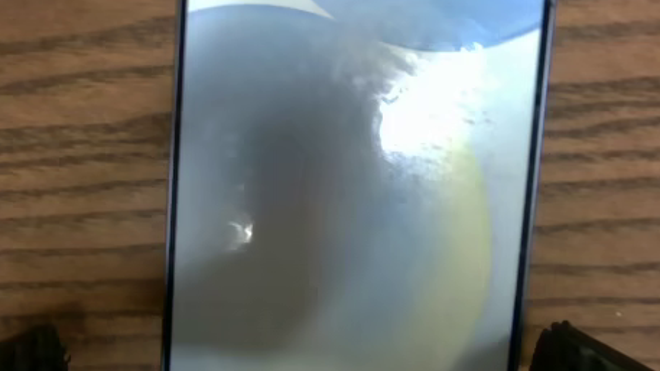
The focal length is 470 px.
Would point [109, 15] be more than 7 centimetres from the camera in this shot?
yes
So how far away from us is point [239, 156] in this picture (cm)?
10.3
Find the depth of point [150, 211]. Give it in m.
0.103
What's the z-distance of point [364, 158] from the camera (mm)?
105
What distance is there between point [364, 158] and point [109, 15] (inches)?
2.5
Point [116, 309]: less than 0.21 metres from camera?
yes
